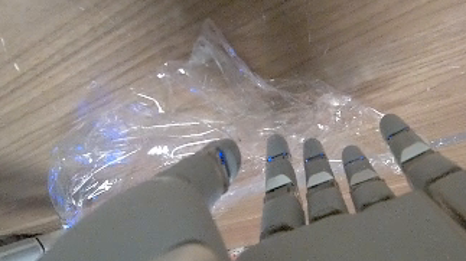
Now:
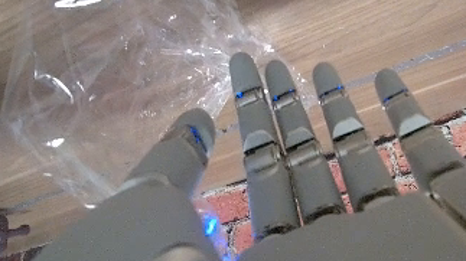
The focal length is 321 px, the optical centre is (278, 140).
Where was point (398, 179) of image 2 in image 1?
out of view
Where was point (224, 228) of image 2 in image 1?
out of view
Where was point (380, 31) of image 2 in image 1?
out of view
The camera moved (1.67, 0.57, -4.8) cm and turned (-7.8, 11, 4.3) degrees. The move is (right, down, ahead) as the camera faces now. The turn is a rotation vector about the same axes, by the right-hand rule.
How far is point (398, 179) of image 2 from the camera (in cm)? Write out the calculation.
Match in image 1: out of view, so can't triangulate
Depth ≈ 58.5 cm
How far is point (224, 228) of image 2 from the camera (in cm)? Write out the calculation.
Match in image 1: out of view, so can't triangulate
Depth ≈ 64.6 cm
